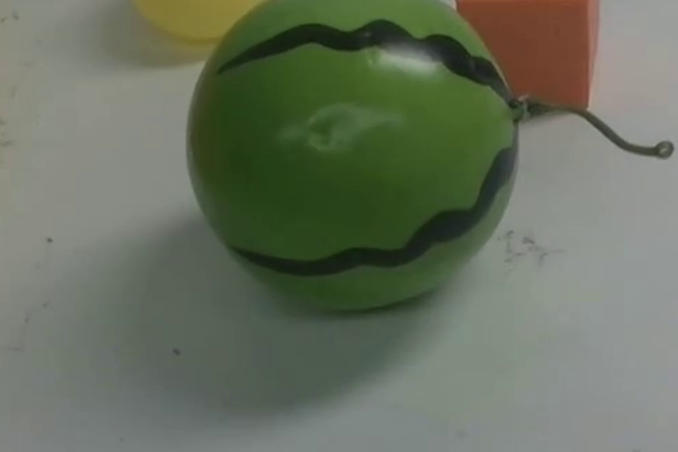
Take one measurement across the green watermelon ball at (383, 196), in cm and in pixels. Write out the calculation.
Physical size ~ 7.0 cm
Opposite edges: (314, 307), (482, 39)
Size in pixels = sqrt((482 - 314)**2 + (307 - 39)**2) = 316 px
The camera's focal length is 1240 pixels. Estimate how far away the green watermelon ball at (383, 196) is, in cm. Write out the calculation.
Distance from the camera = focal length * physical size / size in pixels = 1240 * 7.0 / 316 = 27.5 cm
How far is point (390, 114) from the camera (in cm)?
25.6
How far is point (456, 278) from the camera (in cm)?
30.6
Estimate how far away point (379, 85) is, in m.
0.26
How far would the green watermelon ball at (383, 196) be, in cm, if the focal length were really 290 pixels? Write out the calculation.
Distance from the camera = focal length * physical size / size in pixels = 290 * 7.0 / 316 = 6.4 cm
